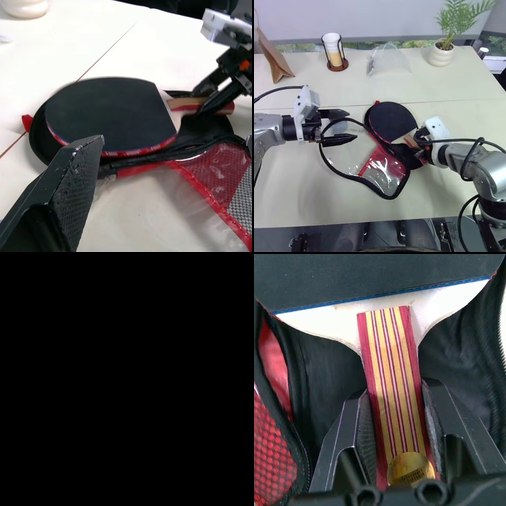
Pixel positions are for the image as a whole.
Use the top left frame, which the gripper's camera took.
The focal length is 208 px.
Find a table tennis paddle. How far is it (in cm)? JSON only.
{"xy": [111, 115], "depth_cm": 25.3}
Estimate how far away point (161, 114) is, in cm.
26.8
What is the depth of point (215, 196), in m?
0.217
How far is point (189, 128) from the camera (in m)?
0.284
